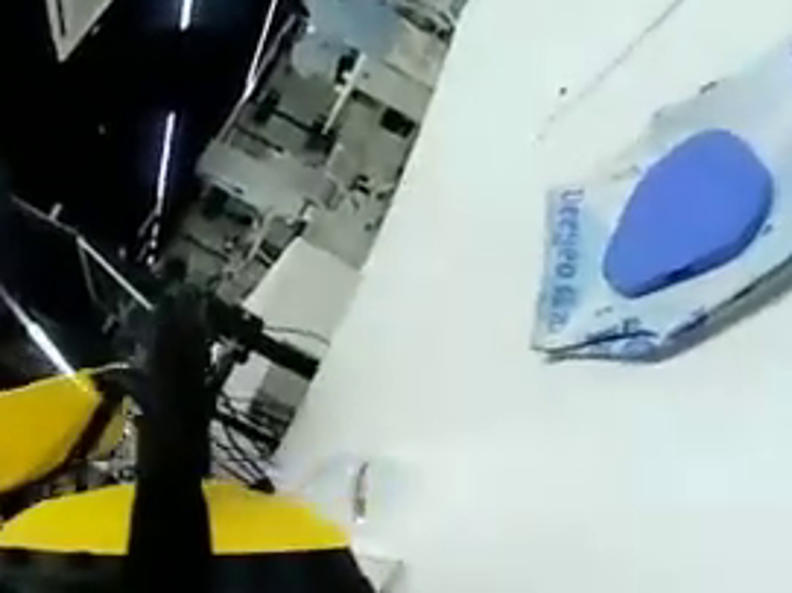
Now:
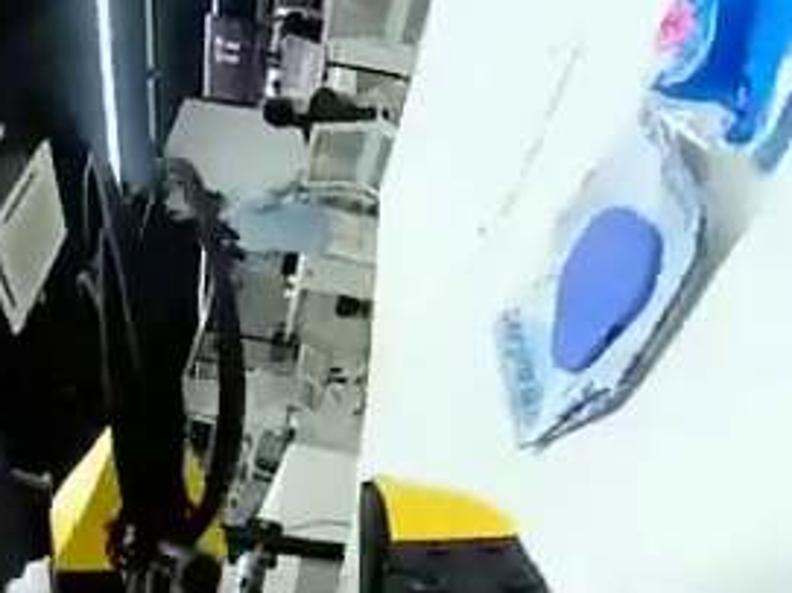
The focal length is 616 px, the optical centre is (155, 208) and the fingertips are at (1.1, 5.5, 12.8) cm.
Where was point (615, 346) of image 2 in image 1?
[679, 289]
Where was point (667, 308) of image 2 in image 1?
[758, 279]
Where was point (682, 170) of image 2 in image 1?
out of view
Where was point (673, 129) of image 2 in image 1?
out of view
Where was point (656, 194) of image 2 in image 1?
[787, 142]
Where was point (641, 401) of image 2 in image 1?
[692, 361]
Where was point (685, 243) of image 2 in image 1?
out of view
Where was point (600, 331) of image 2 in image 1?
[667, 265]
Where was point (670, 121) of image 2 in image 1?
out of view
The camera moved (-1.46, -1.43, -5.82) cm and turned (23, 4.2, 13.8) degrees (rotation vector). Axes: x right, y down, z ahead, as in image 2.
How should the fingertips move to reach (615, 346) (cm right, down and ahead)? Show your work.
In image 1: (679, 289)
Lens distortion: too large to triangulate
Depth ≈ 24.6 cm
Right of the camera ≈ 23.6 cm
Down from the camera ≈ 7.1 cm
Offset = (right, down, depth) - fingertips = (23.6, 7.1, 24.6) - (1.1, 5.5, 12.8) = (22.5, 1.6, 11.8) cm
Would closing now pinch that exact spot? no
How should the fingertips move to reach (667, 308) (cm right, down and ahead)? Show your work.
In image 1: (758, 279)
Lens distortion: too large to triangulate
Depth ≈ 20.2 cm
Right of the camera ≈ 22.9 cm
Down from the camera ≈ 4.5 cm
Offset = (right, down, depth) - fingertips = (22.9, 4.5, 20.2) - (1.1, 5.5, 12.8) = (21.8, -1.0, 7.4) cm
Would closing now pinch that exact spot? no
